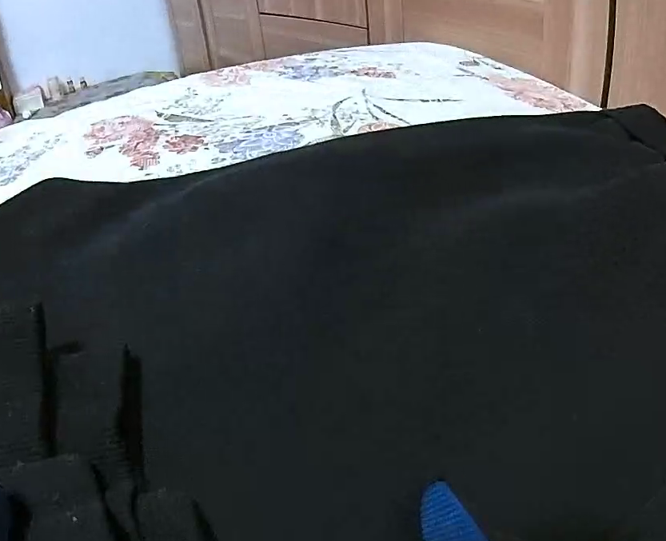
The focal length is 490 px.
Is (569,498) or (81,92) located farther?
(81,92)

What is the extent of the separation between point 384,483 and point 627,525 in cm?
6.9

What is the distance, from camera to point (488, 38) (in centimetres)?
50.7

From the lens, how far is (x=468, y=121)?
0.878 feet

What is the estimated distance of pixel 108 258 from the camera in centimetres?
17.5

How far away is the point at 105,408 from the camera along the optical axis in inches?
4.69

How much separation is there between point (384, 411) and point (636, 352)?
9.3 centimetres

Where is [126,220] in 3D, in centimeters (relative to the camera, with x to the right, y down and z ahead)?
(-8.5, -2.3, 19.2)

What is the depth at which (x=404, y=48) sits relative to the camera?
537 millimetres

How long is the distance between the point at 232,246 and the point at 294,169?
2.34 inches

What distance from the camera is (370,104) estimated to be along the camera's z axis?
36.3 cm

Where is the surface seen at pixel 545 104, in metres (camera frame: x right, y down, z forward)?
(0.194, -0.151, 0.394)

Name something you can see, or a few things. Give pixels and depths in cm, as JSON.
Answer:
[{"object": "floral bedsheet", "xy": [221, 106], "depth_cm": 36.9}, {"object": "ribbed cuffs", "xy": [77, 418], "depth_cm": 11.6}]

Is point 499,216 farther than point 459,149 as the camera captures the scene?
No

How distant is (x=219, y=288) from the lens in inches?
6.21

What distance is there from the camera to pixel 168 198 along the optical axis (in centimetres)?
20.3

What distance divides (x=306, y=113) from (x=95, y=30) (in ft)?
4.991

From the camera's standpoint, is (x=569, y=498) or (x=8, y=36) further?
(x=8, y=36)
